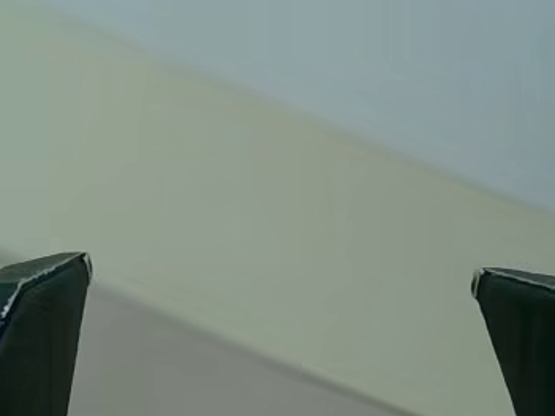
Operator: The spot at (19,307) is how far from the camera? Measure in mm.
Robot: ~69 millimeters
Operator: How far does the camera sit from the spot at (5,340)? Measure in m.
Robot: ~0.064 meters
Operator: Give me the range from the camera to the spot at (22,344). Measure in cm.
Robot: ~6.8 centimeters
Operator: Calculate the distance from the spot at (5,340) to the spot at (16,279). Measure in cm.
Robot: ~1.4 centimeters
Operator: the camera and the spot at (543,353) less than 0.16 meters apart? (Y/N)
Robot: Y
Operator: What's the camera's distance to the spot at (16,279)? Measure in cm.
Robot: ~7.7 centimeters
